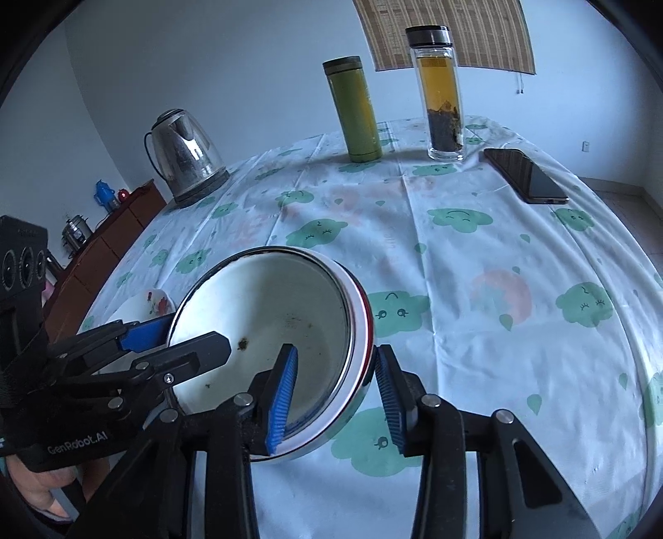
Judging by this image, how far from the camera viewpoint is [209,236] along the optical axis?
360 mm

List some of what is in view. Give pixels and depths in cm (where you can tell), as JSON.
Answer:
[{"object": "wooden cabinet", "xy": [112, 236]}, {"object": "bowl", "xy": [269, 303], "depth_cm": 15.7}]

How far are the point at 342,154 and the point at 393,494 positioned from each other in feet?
1.642

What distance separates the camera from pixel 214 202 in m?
0.467

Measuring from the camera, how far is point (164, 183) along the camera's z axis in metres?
1.886

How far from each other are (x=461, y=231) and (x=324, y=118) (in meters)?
1.630

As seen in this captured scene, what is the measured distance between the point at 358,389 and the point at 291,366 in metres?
0.030

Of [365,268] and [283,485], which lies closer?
[283,485]

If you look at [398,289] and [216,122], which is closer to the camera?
[398,289]

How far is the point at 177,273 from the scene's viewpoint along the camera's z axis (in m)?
0.317

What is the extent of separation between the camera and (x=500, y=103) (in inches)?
44.03

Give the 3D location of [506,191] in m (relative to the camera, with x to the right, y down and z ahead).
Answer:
(0.212, -0.115, 0.245)

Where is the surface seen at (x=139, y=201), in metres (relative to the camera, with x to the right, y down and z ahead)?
(-1.765, -0.765, 1.723)

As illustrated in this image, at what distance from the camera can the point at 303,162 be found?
0.464m

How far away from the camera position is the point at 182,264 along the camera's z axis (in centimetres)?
32.8

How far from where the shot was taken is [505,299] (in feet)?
0.531

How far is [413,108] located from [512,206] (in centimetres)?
157.9

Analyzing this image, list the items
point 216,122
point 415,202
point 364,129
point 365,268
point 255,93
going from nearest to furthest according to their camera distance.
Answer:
point 365,268, point 415,202, point 364,129, point 255,93, point 216,122
